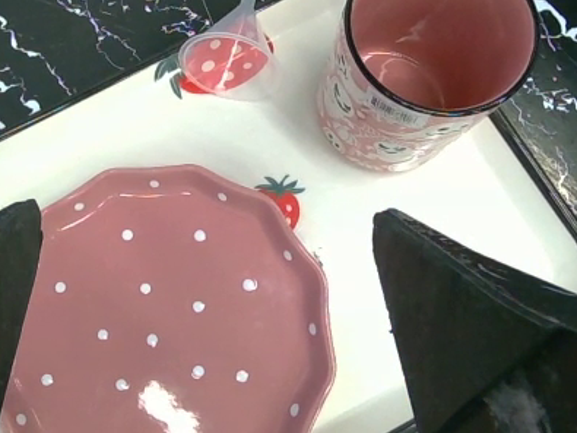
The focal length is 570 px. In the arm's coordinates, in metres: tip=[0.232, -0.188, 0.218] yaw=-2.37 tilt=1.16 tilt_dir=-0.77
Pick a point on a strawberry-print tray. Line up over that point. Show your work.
Strawberry-print tray: at (475, 192)
Going straight down, the gripper lands at: (233, 276)
Gap right in the picture ≈ 0.147 m
Gap up in the picture ≈ 0.051 m
Picture right, in the arm's axes = (cos(yaw), sin(yaw)) = (cos(-2.37), sin(-2.37)) = (-0.717, -0.697)
Picture up, in the arm's axes = (-sin(yaw), cos(yaw)) = (0.697, -0.717)
Move = gap right · picture right + gap up · picture up = 0.147 · (-0.717, -0.697) + 0.051 · (0.697, -0.717) = (-0.070, -0.139) m
Goal = tip + move = (0.232, -0.188) + (-0.070, -0.139) = (0.162, -0.327) m
Length of the move = √((-0.070)² + (-0.139)²) = 0.156 m
Lined up before the move (within 0.02 m)? 0.156 ≥ 0.02, so no
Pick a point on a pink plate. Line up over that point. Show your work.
Pink plate: at (174, 366)
Going straight down, the gripper lands at: (233, 276)
Gap right in the picture ≈ -0.033 m
Gap up in the picture ≈ -0.051 m
Picture right, in the arm's axes = (cos(yaw), sin(yaw)) = (cos(-2.37), sin(-2.37)) = (-0.717, -0.697)
Picture up, in the arm's axes = (-sin(yaw), cos(yaw)) = (0.697, -0.717)
Move = gap right · picture right + gap up · picture up = -0.033 · (-0.717, -0.697) + (-0.051) · (0.697, -0.717) = (-0.012, 0.060) m
Goal = tip + move = (0.232, -0.188) + (-0.012, 0.060) = (0.220, -0.128) m
Length of the move = √((-0.012)² + 0.060²) = 0.061 m
Lined up before the move (within 0.02 m)? 0.061 ≥ 0.02, so no
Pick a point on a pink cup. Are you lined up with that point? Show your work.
Pink cup: at (440, 31)
Going straight down, the gripper lands at: (233, 276)
Gap right in the picture ≈ 0.114 m
Gap up in the picture ≈ 0.127 m
Picture right, in the arm's axes = (cos(yaw), sin(yaw)) = (cos(-2.37), sin(-2.37)) = (-0.717, -0.697)
Picture up, in the arm's axes = (-sin(yaw), cos(yaw)) = (0.697, -0.717)
Move = gap right · picture right + gap up · picture up = 0.114 · (-0.717, -0.697) + 0.127 · (0.697, -0.717) = (0.007, -0.171) m
Goal = tip + move = (0.232, -0.188) + (0.007, -0.171) = (0.239, -0.359) m
Length of the move = √(0.007² + (-0.171)²) = 0.171 m
Lined up (within 0.02 m)? 0.171 ≥ 0.02, so no
